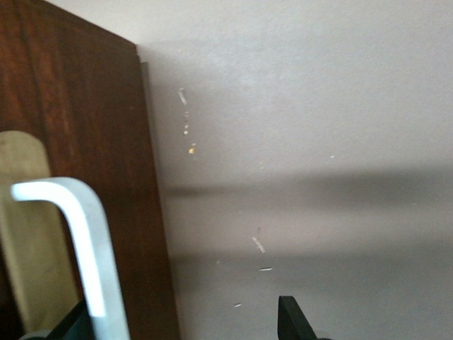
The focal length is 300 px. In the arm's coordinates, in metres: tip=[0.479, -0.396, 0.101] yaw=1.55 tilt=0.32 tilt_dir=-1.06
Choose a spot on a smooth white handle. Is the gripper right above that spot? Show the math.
Smooth white handle: at (77, 200)
Going straight down, the gripper lands at: (232, 228)
Gap right in the image ≈ -0.028 m
Gap up in the image ≈ 0.069 m
Image right, in the arm's axes = (cos(yaw), sin(yaw)) = (cos(1.55), sin(1.55)) = (0.021, 1.000)
Image up, in the arm's axes = (-sin(yaw), cos(yaw)) = (-1.000, 0.021)
Move = gap right · image right + gap up · image up = -0.028 · (0.021, 1.000) + 0.069 · (-1.000, 0.021) = (-0.070, -0.027) m
Goal = tip + move = (0.479, -0.396) + (-0.070, -0.027) = (0.409, -0.423) m
Length of the move = √((-0.070)² + (-0.027)²) = 0.075 m
Lined up (within 0.02 m)? 0.075 ≥ 0.02, so no
